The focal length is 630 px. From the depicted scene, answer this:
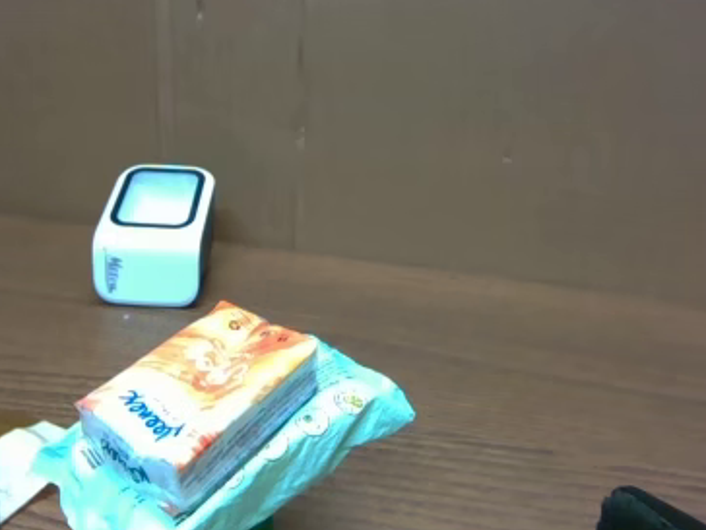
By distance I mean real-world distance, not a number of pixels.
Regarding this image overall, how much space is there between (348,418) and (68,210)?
22.91 inches

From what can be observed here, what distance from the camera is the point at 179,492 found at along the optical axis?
185mm

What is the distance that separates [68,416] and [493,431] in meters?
0.272

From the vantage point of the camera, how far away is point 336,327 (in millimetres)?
520

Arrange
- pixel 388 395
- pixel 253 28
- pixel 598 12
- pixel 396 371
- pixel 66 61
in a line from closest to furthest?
pixel 388 395
pixel 396 371
pixel 598 12
pixel 253 28
pixel 66 61

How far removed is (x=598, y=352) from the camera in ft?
1.683

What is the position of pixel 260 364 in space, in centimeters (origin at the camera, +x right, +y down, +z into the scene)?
(-3.3, 3.5, 22.0)

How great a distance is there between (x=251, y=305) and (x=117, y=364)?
0.438 feet

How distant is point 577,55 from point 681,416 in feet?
0.982

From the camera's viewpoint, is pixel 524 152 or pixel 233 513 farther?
pixel 524 152

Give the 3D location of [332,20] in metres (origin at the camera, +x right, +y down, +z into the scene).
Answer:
(-0.020, -0.218, 0.569)

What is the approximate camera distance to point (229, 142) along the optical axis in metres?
0.632

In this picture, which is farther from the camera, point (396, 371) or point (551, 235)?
point (551, 235)

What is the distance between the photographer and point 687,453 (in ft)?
1.334

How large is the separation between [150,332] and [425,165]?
0.297 meters

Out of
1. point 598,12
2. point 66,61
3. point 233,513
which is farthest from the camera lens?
point 66,61

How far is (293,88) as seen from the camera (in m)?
0.599

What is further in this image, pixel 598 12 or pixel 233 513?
pixel 598 12

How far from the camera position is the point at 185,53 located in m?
0.604

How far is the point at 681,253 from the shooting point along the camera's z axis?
59.6 cm

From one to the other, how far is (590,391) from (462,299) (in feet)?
0.497

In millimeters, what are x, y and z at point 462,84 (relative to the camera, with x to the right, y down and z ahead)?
(95, -159, 573)

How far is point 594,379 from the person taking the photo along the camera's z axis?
47.6 cm
